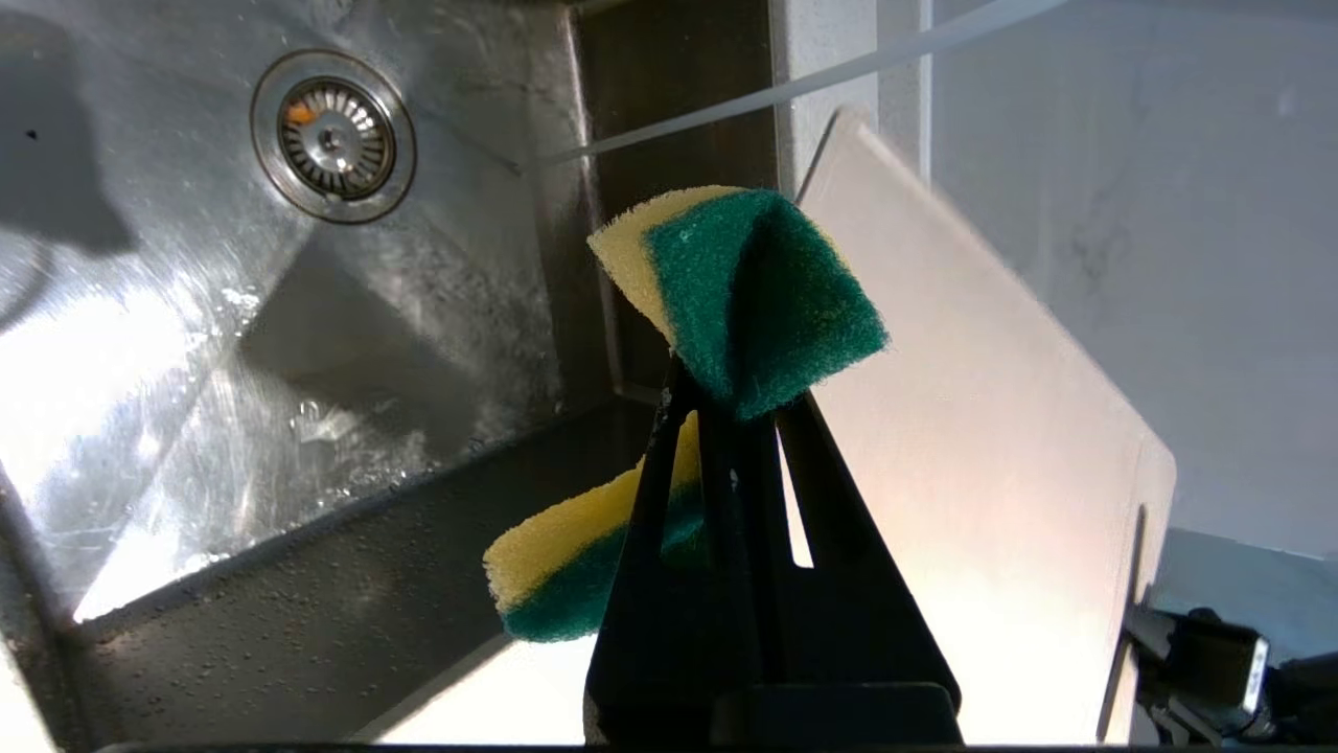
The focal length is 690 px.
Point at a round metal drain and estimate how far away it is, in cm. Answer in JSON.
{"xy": [331, 132], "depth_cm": 48.2}
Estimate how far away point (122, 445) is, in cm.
40.5
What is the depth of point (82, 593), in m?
0.39
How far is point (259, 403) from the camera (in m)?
0.46
